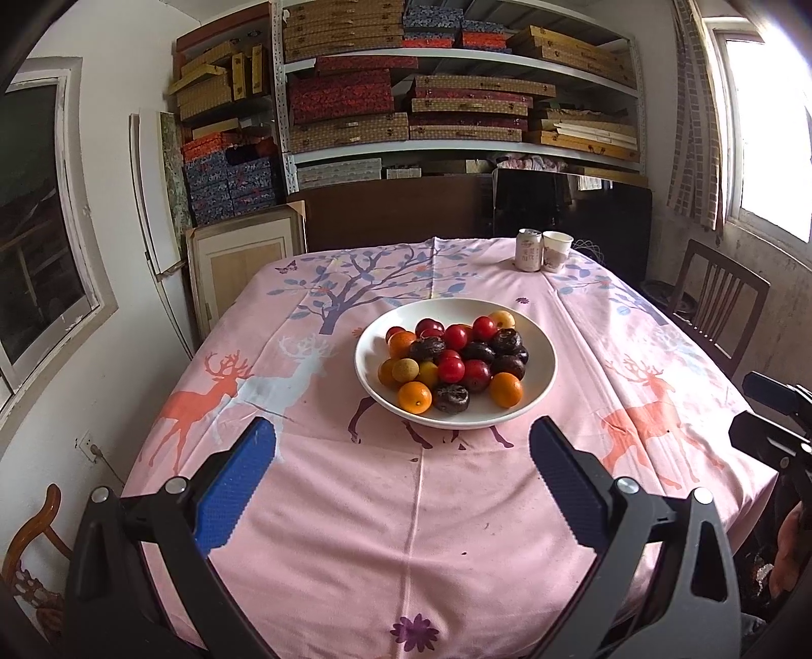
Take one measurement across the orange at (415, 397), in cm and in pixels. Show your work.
True size ~ 3.5 cm
Edges: (398, 397), (431, 397)
Size in pixels = 431 - 398 = 33 px
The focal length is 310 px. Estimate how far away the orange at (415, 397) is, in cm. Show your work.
Depth = focal length * true size / size in pixels = 310 * 3.5 / 33 = 32.9 cm
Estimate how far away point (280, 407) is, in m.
0.363
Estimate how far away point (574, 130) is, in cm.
111.2
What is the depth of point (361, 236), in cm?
138.5
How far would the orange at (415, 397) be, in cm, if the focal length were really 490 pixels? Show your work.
Depth = focal length * true size / size in pixels = 490 * 3.5 / 33 = 52.0 cm
